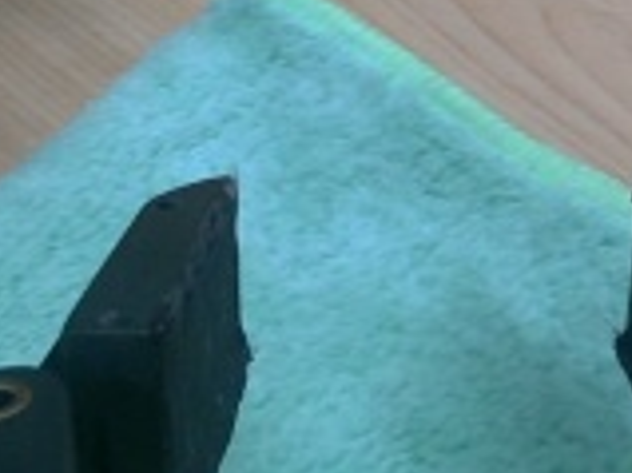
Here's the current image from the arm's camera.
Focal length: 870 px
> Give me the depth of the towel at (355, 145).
6.1 in, roughly.
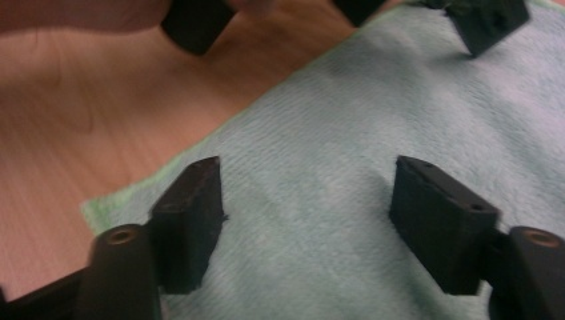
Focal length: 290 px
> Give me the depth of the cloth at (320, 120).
5.1 in, roughly.
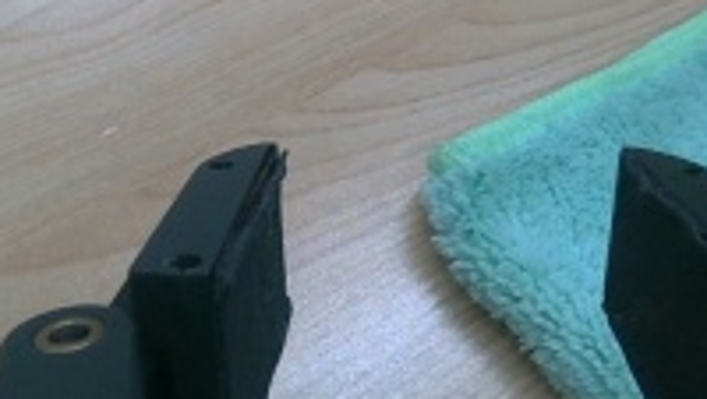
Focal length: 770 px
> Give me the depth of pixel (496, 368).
5.9 in, roughly.
